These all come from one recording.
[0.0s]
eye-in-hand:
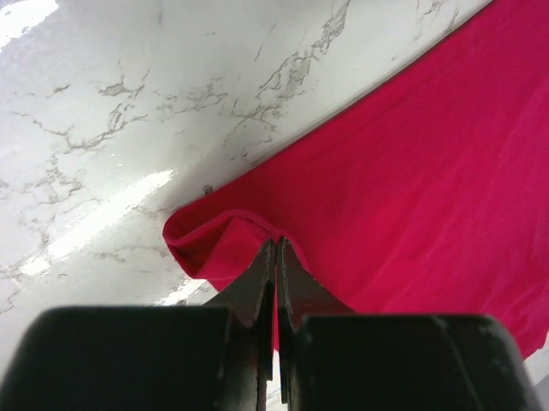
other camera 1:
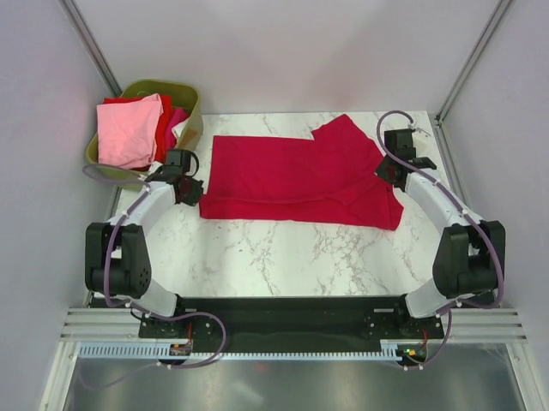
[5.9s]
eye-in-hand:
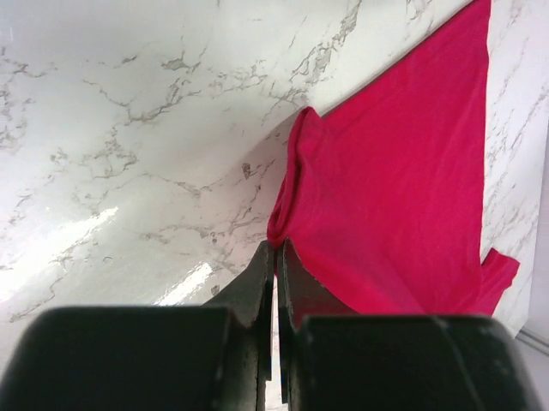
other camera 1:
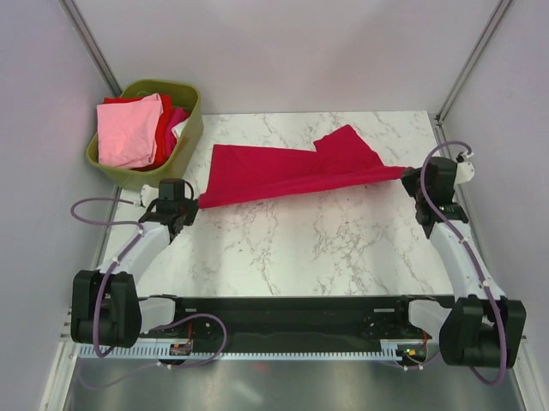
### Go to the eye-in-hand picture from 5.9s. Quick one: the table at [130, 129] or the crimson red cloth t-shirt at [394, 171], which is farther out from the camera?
The crimson red cloth t-shirt, I'd say.

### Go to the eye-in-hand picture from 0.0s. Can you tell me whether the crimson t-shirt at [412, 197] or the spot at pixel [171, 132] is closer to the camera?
The spot at pixel [171, 132], by the look of it.

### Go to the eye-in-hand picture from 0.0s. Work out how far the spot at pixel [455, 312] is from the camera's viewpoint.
Maybe 15.4 inches.

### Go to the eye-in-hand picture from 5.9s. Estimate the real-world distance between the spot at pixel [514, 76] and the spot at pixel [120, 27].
About 15.9 inches, straight-line.

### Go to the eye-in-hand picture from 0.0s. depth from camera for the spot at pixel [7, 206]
I'd estimate 6.3 inches.

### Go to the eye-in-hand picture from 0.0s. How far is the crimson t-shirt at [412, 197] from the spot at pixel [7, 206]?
Approximately 10.4 inches.

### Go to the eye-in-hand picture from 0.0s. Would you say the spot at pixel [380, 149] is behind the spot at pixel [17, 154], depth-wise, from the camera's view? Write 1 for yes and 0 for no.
1

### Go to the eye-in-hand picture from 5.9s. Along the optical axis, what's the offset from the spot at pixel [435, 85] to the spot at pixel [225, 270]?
I'd say -2.3 inches.

